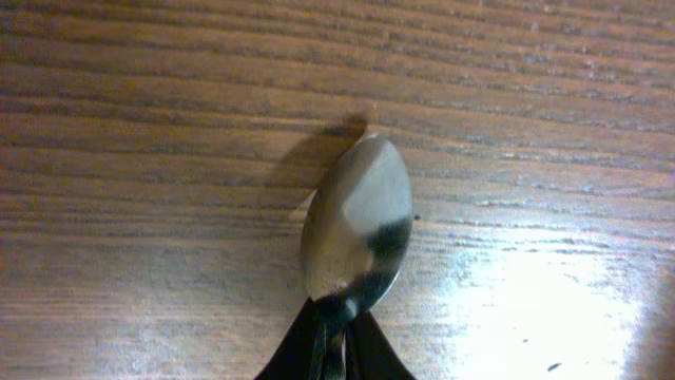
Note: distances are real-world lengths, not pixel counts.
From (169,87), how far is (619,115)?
111 millimetres

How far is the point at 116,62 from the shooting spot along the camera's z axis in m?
0.075

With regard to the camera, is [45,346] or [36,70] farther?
[45,346]

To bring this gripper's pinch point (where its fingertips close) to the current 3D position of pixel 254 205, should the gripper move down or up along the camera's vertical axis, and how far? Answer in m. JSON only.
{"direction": "up", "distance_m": 0.030}

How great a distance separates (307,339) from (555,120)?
0.261 feet

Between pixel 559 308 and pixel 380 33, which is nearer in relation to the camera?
pixel 380 33

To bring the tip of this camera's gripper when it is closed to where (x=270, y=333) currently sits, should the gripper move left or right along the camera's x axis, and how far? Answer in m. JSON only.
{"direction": "left", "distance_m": 0.019}

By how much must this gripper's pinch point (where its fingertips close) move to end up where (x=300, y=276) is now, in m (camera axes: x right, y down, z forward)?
(-0.010, -0.010, -0.001)

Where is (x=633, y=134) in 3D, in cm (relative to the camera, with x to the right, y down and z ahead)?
(7.8, -1.5, 8.9)

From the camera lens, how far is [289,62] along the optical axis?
7.7 centimetres

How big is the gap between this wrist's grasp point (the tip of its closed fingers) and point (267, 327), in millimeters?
21

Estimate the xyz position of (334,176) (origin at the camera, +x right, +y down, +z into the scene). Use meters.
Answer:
(-0.001, -0.003, 0.082)

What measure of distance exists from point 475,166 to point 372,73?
3.6cm

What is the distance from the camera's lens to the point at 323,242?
0.082m

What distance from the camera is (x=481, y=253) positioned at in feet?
0.318

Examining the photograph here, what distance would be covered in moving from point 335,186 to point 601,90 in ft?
0.233

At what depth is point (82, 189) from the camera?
0.271ft

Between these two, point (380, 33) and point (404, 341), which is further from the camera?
point (404, 341)

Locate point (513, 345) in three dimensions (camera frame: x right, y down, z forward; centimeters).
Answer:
(5.6, 4.9, 10.9)

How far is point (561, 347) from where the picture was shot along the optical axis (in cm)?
11.1

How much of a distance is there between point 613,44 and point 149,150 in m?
0.114

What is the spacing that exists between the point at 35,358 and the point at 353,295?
93 mm

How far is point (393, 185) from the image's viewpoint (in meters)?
0.083

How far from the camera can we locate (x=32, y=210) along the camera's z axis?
8.3 centimetres

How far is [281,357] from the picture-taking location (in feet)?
0.202
